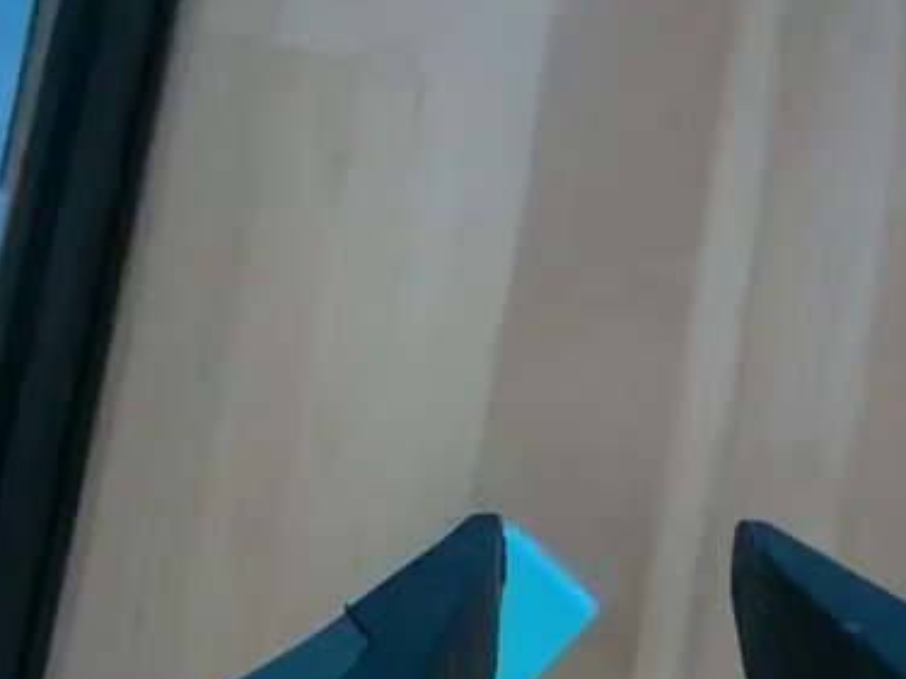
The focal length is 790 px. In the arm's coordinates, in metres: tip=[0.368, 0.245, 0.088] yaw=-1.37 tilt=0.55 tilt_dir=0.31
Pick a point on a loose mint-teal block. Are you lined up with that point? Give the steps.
Loose mint-teal block: at (542, 610)
Going straight down, the gripper lands at: (614, 565)
Gap right in the picture ≈ -0.017 m
Gap up in the picture ≈ -0.011 m
Picture right, in the arm's axes = (cos(yaw), sin(yaw)) = (cos(-1.37), sin(-1.37)) = (0.199, -0.980)
Picture up, in the arm's axes = (-sin(yaw), cos(yaw)) = (0.980, 0.199)
Move = gap right × picture right + gap up × picture up = -0.017 × (0.199, -0.980) + (-0.011) × (0.980, 0.199) = (-0.014, 0.014) m
Goal = tip + move = (0.368, 0.245) + (-0.014, 0.014) = (0.354, 0.259) m
Distance to move = √((-0.014)² + 0.014²) = 0.01980 m
Lined up (within 0.02 m)? 0.01980 < 0.02, so yes
